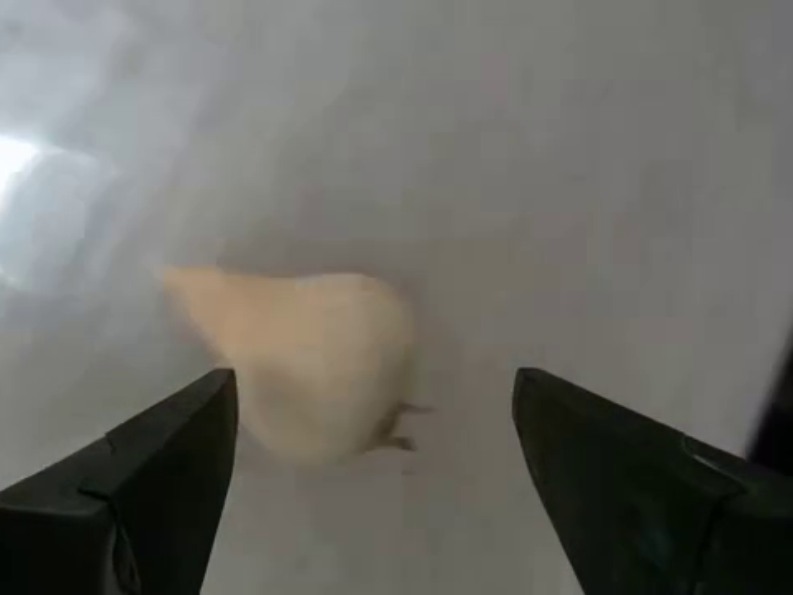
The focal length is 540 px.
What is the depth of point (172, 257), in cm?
14.1
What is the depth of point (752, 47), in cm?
19.9
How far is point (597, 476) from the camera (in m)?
0.08
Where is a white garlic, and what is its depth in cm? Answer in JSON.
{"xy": [314, 380], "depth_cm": 14.0}
